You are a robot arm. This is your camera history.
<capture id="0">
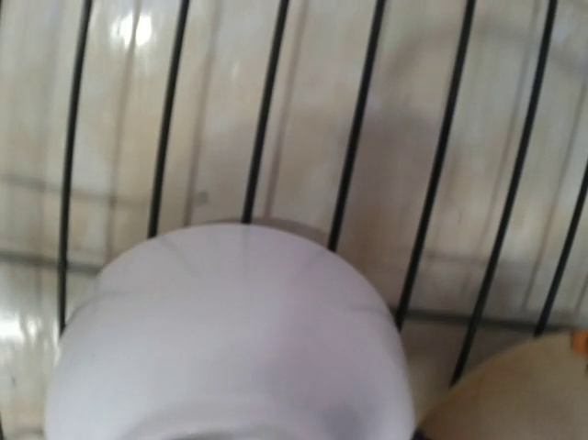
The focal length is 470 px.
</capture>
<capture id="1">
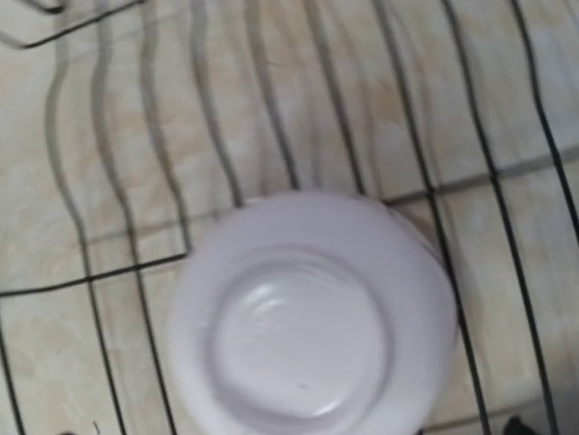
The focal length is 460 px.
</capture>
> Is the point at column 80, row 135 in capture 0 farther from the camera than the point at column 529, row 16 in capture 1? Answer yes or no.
No.
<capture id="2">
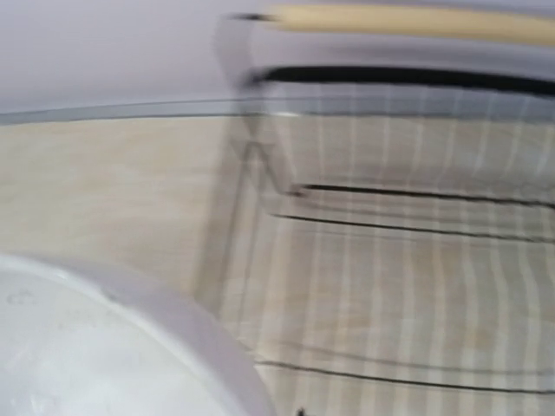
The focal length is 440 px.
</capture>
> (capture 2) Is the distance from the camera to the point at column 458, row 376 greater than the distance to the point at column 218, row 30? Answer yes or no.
No.
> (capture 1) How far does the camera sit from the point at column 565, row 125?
About 18.5 cm.
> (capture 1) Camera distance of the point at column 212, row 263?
About 15.2 cm.
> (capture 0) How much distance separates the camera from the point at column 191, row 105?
About 14.3 cm.
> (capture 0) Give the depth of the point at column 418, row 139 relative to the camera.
About 15.1 cm.
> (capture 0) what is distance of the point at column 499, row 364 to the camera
About 14.0 cm.
